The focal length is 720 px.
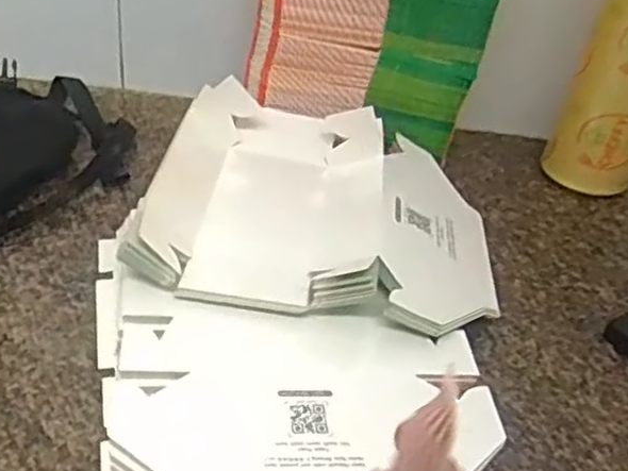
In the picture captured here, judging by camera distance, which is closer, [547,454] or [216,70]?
[547,454]

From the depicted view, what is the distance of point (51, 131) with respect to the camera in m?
0.793

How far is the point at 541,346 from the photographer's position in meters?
0.664

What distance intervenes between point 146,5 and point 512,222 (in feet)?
1.643

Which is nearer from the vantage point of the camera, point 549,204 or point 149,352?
point 149,352

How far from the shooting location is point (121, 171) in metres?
0.769

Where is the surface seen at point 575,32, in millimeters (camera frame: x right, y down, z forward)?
(295, -230, 858)

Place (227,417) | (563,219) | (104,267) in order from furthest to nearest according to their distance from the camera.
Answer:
1. (563,219)
2. (104,267)
3. (227,417)

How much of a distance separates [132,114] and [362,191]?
343 mm

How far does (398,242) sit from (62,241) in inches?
12.81

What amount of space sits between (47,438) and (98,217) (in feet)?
0.894

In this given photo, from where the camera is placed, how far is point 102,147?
79.6 cm

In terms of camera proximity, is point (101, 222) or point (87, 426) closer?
point (87, 426)

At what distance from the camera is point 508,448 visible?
563mm

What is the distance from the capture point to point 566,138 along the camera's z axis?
90.2 centimetres

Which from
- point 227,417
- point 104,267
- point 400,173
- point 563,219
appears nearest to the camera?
point 227,417

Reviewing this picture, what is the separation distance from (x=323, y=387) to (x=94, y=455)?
0.582 feet

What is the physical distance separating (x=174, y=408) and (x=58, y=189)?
0.332 metres

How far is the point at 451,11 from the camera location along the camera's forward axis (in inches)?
29.35

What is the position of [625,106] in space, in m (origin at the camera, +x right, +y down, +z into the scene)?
(0.345, -0.142, 0.841)

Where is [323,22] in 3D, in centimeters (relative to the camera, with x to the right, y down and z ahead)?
(0.8, -22.2, 76.8)

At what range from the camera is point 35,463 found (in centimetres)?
49.4

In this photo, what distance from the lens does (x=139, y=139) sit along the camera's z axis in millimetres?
867
